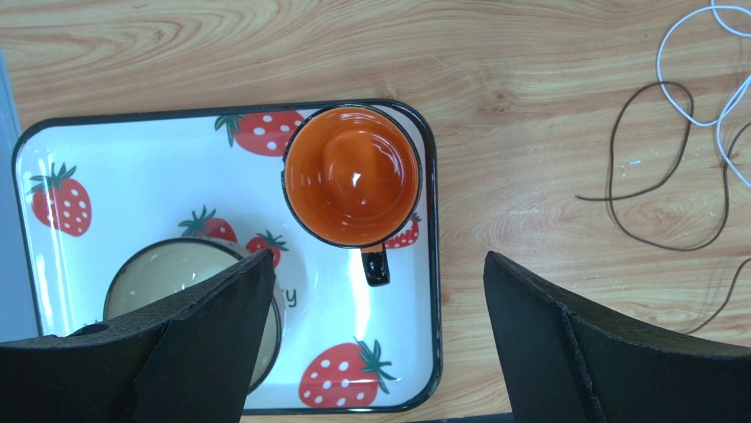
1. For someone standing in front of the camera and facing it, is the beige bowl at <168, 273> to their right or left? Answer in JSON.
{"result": "right"}
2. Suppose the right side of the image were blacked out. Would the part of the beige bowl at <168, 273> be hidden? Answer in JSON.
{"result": "no"}
